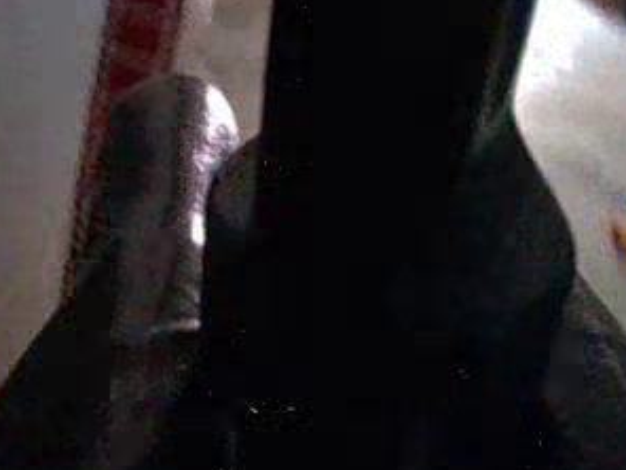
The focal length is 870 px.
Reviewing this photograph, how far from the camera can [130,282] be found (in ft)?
0.228

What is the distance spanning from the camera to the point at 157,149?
0.280 ft

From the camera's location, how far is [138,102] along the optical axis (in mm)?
104

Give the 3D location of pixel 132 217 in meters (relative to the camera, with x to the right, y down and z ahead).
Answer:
(-0.017, -0.002, 0.080)

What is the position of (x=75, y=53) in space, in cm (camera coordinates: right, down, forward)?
(-22.8, -17.3, 80.4)

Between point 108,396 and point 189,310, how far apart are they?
1.1cm

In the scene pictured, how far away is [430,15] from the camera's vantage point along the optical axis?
60 mm

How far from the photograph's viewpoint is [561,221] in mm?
68

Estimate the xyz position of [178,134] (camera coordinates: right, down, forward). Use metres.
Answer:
(-0.013, -0.010, 0.086)

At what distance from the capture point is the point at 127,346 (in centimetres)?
6.3

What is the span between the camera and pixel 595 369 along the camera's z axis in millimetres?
67

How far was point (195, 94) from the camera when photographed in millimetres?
102

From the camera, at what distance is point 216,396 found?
0.204 ft
